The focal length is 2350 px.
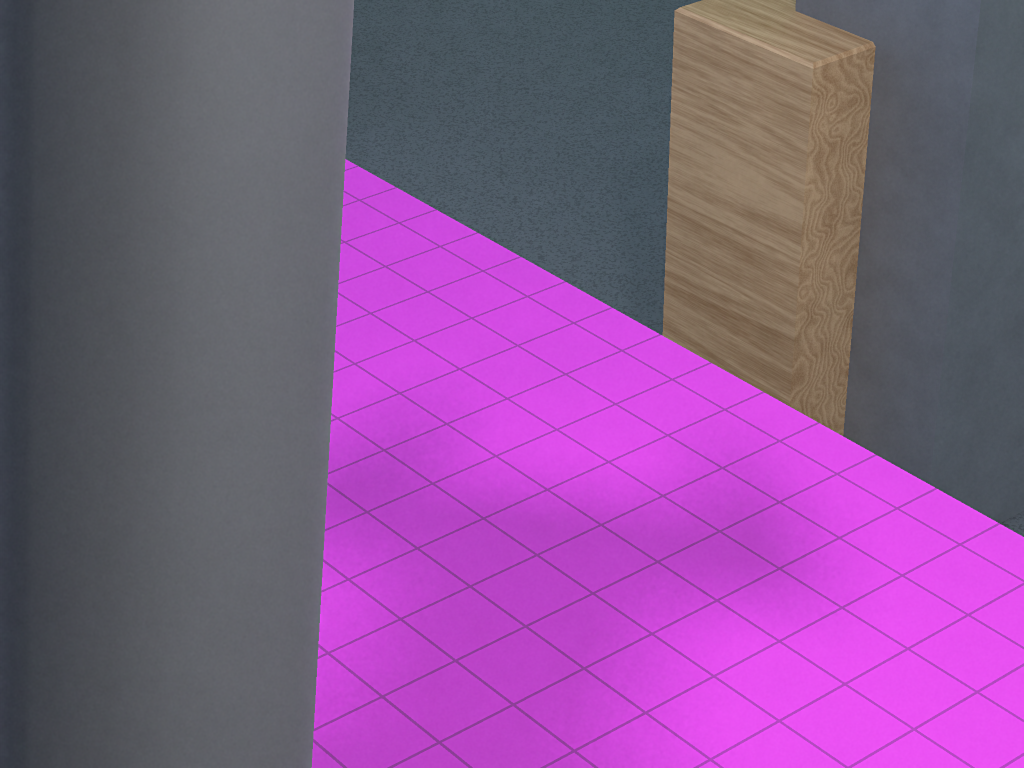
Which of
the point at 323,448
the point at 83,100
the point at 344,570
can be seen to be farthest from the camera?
the point at 344,570

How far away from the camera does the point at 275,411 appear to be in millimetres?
405

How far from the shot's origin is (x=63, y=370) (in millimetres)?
396

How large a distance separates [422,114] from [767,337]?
1.249 m

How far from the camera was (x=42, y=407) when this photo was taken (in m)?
0.400

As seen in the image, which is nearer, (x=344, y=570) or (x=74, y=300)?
(x=74, y=300)

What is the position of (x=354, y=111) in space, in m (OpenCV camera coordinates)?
(-0.244, -0.422, 3.644)

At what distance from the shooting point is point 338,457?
1029 mm

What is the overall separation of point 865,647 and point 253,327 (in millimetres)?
557

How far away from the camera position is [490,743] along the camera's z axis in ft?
2.820

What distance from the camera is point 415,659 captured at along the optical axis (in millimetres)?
903

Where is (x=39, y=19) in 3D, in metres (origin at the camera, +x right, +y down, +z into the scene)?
(-0.076, -0.059, 0.378)

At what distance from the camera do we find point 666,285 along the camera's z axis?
2621 millimetres

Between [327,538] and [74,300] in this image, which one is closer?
[74,300]

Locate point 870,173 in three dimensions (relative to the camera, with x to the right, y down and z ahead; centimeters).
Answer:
(37.2, -21.8, 243.9)

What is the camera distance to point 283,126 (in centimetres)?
38.7

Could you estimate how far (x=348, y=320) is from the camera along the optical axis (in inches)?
44.73

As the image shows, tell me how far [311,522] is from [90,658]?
46 millimetres

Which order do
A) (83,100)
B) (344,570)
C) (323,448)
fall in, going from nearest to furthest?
(83,100)
(323,448)
(344,570)

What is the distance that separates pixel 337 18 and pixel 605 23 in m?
3.613

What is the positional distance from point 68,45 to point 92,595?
9.5 cm

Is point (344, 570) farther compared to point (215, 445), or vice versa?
point (344, 570)

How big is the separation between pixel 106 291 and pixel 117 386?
0.017 m
